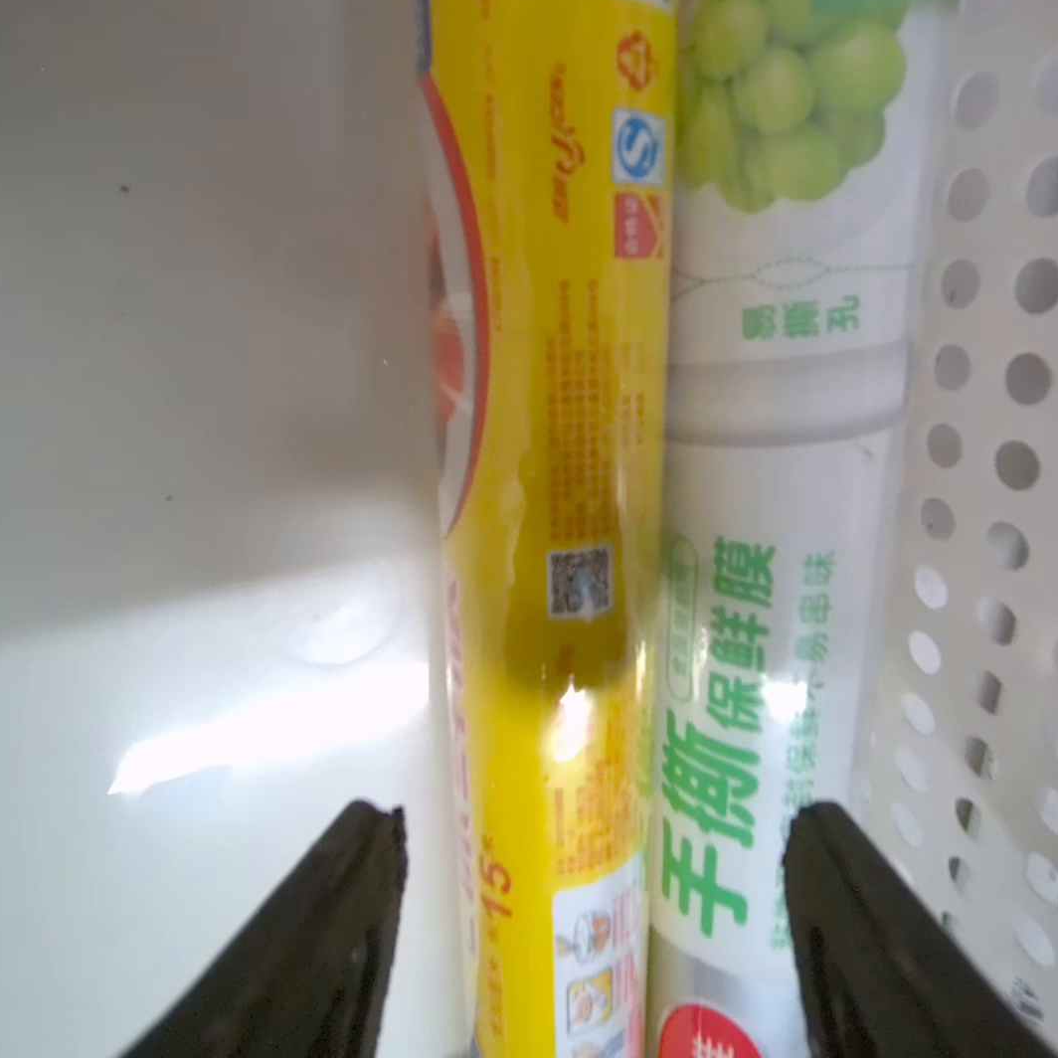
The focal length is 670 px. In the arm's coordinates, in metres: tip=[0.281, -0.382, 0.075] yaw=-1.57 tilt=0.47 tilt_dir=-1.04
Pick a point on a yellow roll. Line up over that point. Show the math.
Yellow roll: at (555, 383)
Spot straight below the gripper: (550, 752)
Error right in the picture ≈ 0.002 m
Error up in the picture ≈ 0.058 m
Picture right, in the arm's axes = (cos(yaw), sin(yaw)) = (cos(-1.57), sin(-1.57)) = (0.001, -1.000)
Picture up, in the arm's axes = (-sin(yaw), cos(yaw)) = (1.000, 0.001)
Move = error right × picture right + error up × picture up = 0.002 × (0.001, -1.000) + 0.058 × (1.000, 0.001) = (0.058, -0.002) m
Goal = tip + move = (0.281, -0.382) + (0.058, -0.002) = (0.339, -0.384) m
Length of the move = √(0.058² + (-0.002)²) = 0.058 m
Lined up already (within 0.02 m)? 0.058 ≥ 0.02, so no
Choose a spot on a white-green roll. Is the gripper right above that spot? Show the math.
White-green roll: at (779, 360)
Spot straight below the gripper: (550, 752)
Error right in the picture ≈ 0.041 m
Error up in the picture ≈ 0.060 m
Picture right, in the arm's axes = (cos(yaw), sin(yaw)) = (cos(-1.57), sin(-1.57)) = (0.001, -1.000)
Picture up, in the arm's axes = (-sin(yaw), cos(yaw)) = (1.000, 0.001)
Move = error right × picture right + error up × picture up = 0.041 × (0.001, -1.000) + 0.060 × (1.000, 0.001) = (0.060, -0.041) m
Goal = tip + move = (0.281, -0.382) + (0.060, -0.041) = (0.341, -0.423) m
Length of the move = √(0.060² + (-0.041)²) = 0.073 m
Lined up (within 0.02 m)? 0.073 ≥ 0.02, so no
